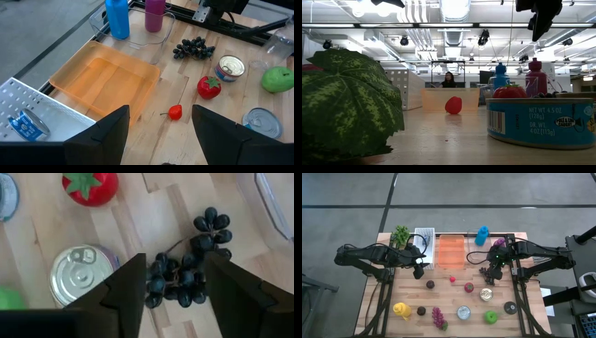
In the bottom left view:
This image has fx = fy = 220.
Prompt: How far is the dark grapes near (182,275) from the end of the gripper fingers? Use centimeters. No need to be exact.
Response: 16cm

